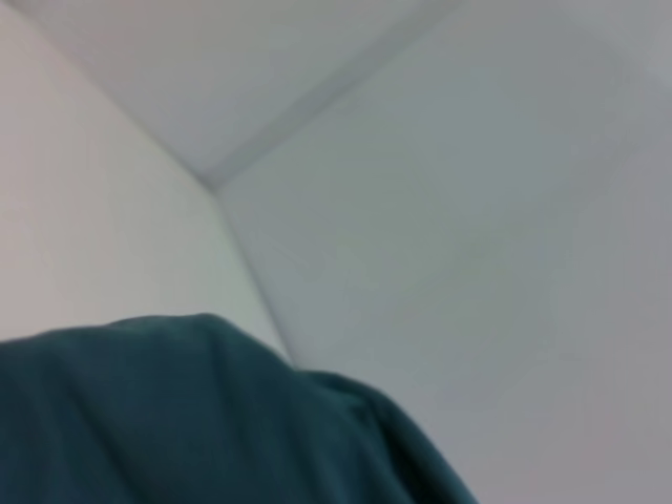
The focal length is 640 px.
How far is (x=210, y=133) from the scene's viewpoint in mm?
1010

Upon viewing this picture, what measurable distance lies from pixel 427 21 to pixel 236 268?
50.0 centimetres

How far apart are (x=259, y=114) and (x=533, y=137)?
0.420 metres

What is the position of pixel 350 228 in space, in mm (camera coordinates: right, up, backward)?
(31, 43, -968)

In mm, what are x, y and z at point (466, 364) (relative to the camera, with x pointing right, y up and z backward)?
(169, -135, -795)

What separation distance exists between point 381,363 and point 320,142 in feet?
1.323

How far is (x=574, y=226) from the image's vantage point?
0.816 m

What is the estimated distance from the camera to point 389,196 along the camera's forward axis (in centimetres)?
96.2

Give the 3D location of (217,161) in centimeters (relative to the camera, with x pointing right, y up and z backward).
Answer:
(-18.4, 15.7, -105.4)

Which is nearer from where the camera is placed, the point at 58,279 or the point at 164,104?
the point at 58,279

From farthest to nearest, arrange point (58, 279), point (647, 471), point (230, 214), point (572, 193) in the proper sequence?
point (230, 214), point (572, 193), point (647, 471), point (58, 279)

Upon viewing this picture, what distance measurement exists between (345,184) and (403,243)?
0.501 feet

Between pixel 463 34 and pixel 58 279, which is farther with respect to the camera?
pixel 463 34

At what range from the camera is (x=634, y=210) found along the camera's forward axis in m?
0.792

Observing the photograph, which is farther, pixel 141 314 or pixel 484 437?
pixel 484 437

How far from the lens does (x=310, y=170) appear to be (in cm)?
104.7

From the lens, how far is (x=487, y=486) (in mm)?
717

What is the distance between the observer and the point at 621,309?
2.440 feet

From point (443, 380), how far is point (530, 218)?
0.243 meters

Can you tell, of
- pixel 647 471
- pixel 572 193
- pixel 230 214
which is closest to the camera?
pixel 647 471

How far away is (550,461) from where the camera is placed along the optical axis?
70.1cm

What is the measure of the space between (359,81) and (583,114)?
35.7cm

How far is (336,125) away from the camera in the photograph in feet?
3.478
